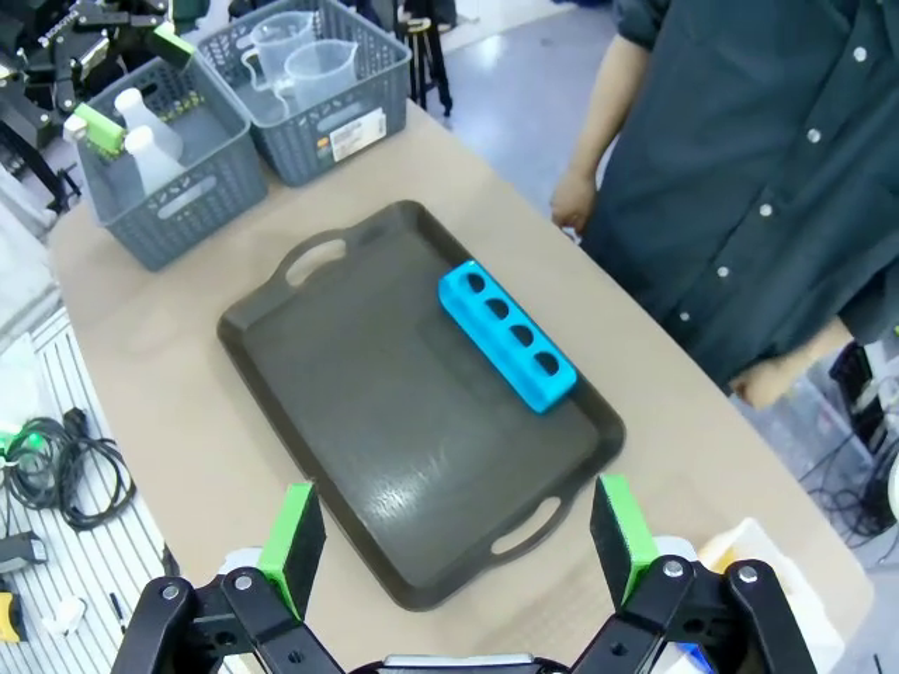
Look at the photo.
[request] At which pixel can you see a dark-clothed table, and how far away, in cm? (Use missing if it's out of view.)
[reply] missing
[request] Is a small blue tube rack visible? Write 1 for yes and 0 for no.
[reply] 1
